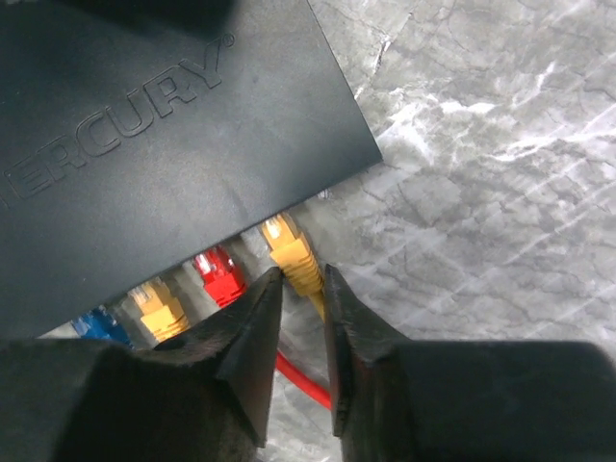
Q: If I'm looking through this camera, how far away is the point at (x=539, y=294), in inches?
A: 6 in.
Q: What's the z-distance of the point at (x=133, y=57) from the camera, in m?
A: 0.12 m.
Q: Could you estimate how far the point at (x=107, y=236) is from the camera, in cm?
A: 14 cm.
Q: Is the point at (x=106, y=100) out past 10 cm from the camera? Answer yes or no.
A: Yes.
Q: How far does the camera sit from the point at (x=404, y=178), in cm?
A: 14 cm.
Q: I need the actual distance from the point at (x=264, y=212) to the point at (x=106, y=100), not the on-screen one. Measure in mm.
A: 66 mm.
